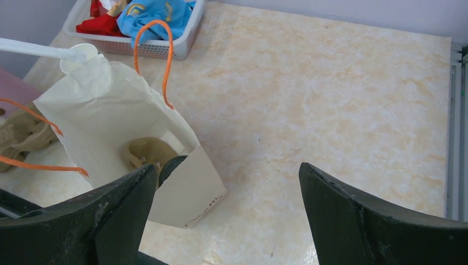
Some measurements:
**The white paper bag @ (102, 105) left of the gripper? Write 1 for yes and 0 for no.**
1

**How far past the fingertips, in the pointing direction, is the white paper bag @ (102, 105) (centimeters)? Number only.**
20.4

